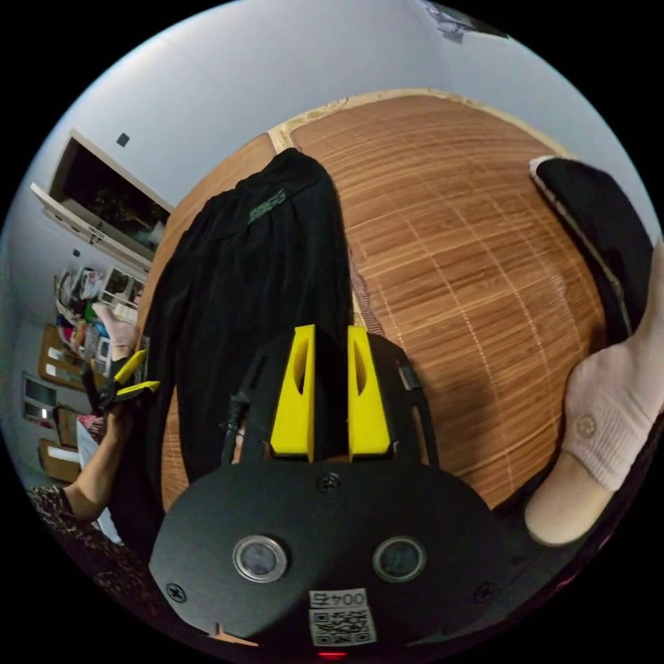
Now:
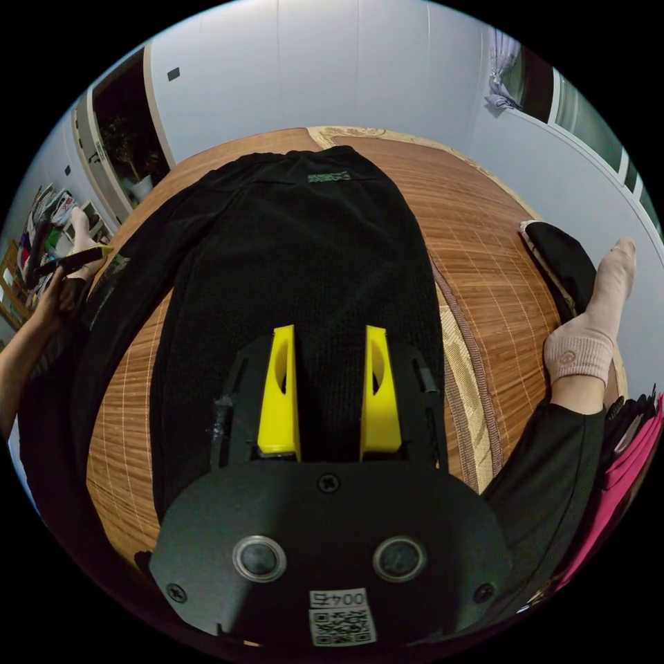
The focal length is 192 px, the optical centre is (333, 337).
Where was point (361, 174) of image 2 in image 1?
[297, 185]
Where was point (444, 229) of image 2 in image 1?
[400, 228]
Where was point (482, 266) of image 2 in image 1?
[460, 274]
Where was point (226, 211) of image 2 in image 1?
[192, 290]
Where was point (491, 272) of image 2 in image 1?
[477, 280]
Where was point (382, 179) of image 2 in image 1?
[319, 182]
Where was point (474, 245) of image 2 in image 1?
[450, 235]
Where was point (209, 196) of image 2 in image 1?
[183, 267]
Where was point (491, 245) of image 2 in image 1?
[483, 222]
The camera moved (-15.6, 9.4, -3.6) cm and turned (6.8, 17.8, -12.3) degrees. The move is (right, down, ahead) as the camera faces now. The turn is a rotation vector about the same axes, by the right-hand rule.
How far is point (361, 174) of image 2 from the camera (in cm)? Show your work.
Same point in image 1: (297, 185)
Lens distortion: too large to triangulate
Estimated depth ~ 32.7 cm
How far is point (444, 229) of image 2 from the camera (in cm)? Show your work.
Same point in image 1: (400, 228)
Lens distortion: too large to triangulate
Estimated depth ~ 27.2 cm
